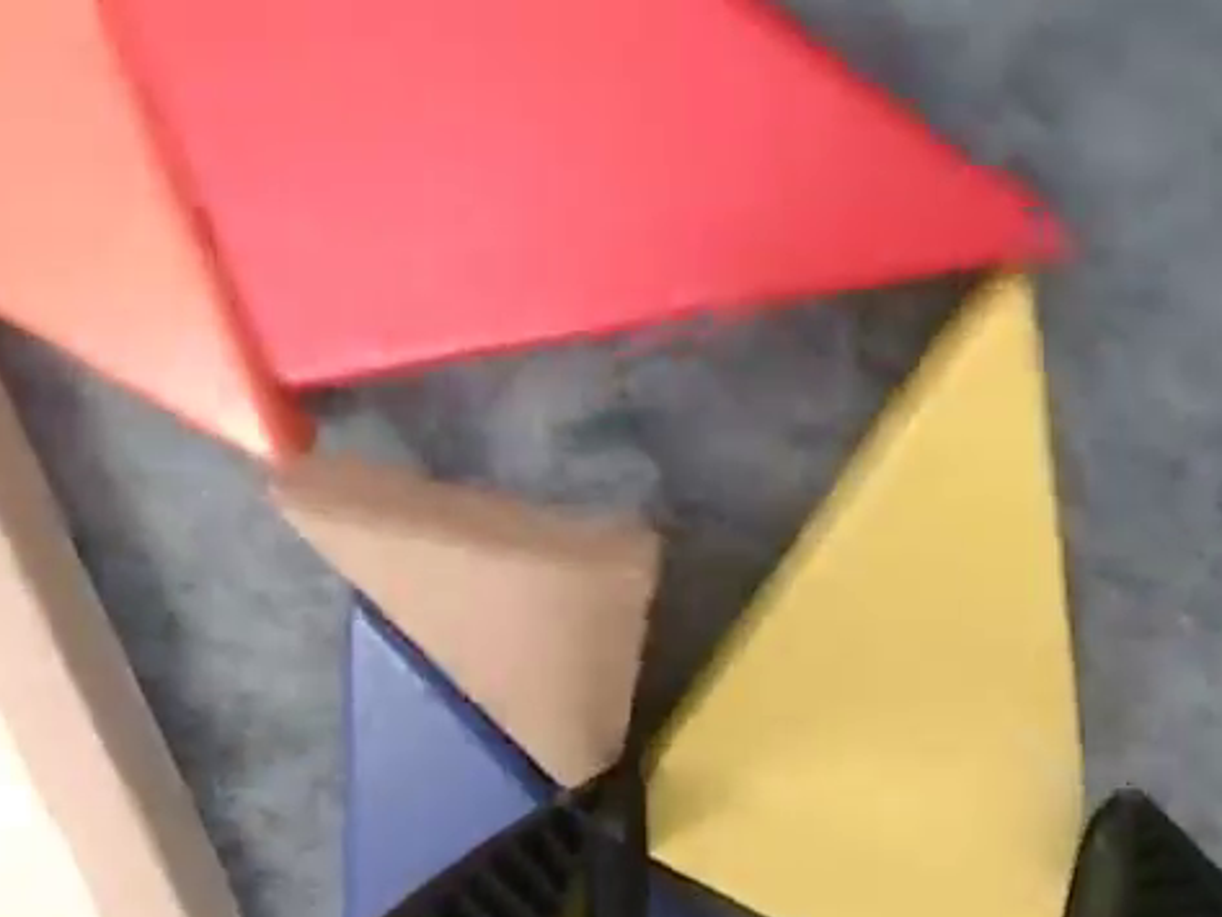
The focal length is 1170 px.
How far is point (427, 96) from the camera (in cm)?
9.4
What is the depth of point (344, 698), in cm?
12.9
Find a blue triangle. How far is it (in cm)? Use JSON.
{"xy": [440, 781], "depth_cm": 12.2}
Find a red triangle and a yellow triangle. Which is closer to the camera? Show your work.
Red triangle: at (430, 179), depth ≈ 9.7 cm
Yellow triangle: at (864, 776), depth ≈ 11.9 cm
Depths: 9.7 < 11.9
Closer: red triangle
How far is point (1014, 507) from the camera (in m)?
0.103
